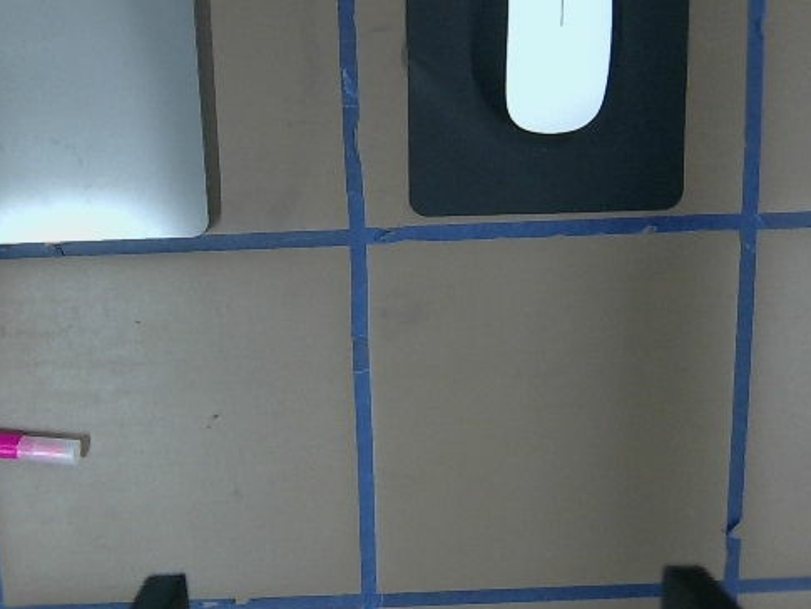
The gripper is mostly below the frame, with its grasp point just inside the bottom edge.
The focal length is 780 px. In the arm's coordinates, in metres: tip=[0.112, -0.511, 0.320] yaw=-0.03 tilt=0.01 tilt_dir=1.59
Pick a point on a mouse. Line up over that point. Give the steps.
Mouse: at (557, 52)
Where the gripper would land: (384, 347)
Offset right in the image ≈ 0.100 m
Offset up in the image ≈ 0.169 m
Image right, in the arm's axes = (cos(yaw), sin(yaw)) = (cos(-0.03), sin(-0.03)) = (1.000, -0.030)
Image up, in the arm's axes = (-sin(yaw), cos(yaw)) = (0.030, 1.000)
Move = offset right × image right + offset up × image up = 0.100 × (1.000, -0.030) + 0.169 × (0.030, 1.000) = (0.105, 0.166) m
Target = tip + move = (0.112, -0.511) + (0.105, 0.166) = (0.217, -0.345) m
Length of the move = √(0.105² + 0.166²) = 0.196 m
Already lined up (within 0.02 m)? 0.196 ≥ 0.02, so no
